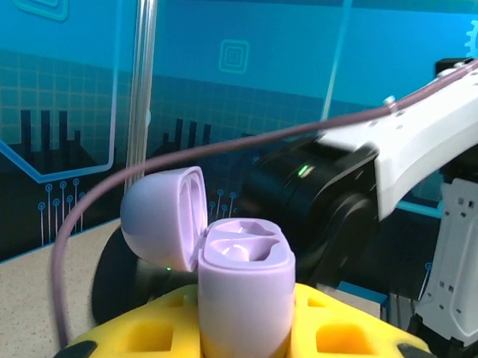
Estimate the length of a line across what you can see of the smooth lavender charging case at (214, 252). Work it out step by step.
Actual span ≈ 4.7 cm
Opposite edges: (160, 173), (284, 353)
Span in pixels = √((284 − 160)² + (353 − 173)²) = 219 px
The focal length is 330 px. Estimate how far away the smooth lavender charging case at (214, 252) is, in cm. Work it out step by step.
Depth = focal length × actual span / span in pixels = 330 × 4.7 / 219 = 7.1 cm
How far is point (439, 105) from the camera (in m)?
0.24
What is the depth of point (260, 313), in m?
0.06
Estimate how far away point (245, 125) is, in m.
0.83
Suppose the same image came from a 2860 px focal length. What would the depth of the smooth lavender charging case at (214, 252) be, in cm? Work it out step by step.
Depth = focal length × actual span / span in pixels = 2860 × 4.7 / 219 = 61.4 cm
